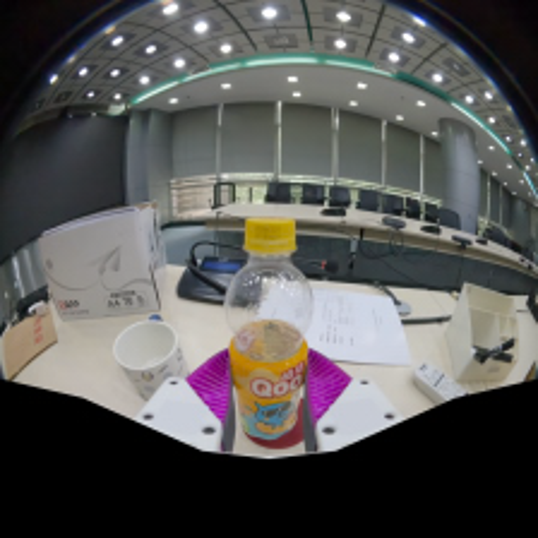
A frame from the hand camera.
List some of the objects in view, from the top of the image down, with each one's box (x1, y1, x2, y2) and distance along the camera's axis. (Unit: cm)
1. black office chair: [300, 183, 324, 207]; 429.9 cm
2. black office chair: [264, 183, 293, 204]; 437.1 cm
3. black office chair: [329, 187, 351, 209]; 445.3 cm
4. black office chair: [355, 190, 379, 211]; 406.4 cm
5. black office chair: [382, 195, 404, 216]; 434.5 cm
6. black office chair: [406, 197, 420, 221]; 450.9 cm
7. black office chair: [425, 202, 440, 223]; 449.9 cm
8. black microphone base: [175, 269, 233, 305]; 47.4 cm
9. white paper sheet: [305, 291, 411, 365]; 36.2 cm
10. white paper cup: [113, 319, 187, 399]; 26.4 cm

